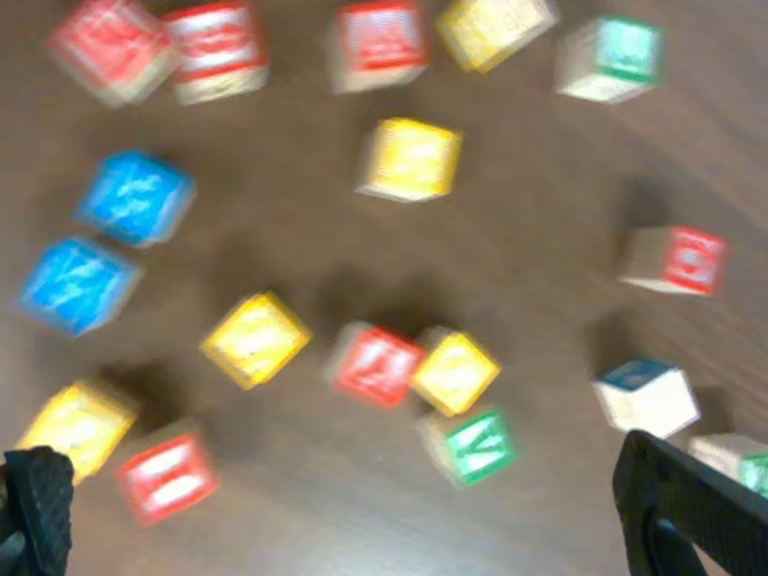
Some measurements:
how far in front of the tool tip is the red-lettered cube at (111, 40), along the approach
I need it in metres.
approx. 0.17 meters
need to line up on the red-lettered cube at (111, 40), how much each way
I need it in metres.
0.09 meters left / 0.07 meters up
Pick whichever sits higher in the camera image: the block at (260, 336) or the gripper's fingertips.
the block at (260, 336)
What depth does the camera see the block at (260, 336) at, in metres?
approx. 0.24 meters
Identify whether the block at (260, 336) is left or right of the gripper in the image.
left
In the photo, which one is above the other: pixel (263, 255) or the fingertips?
pixel (263, 255)
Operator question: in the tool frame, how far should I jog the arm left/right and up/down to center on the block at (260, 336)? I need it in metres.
0.03 meters left / 0.05 meters down
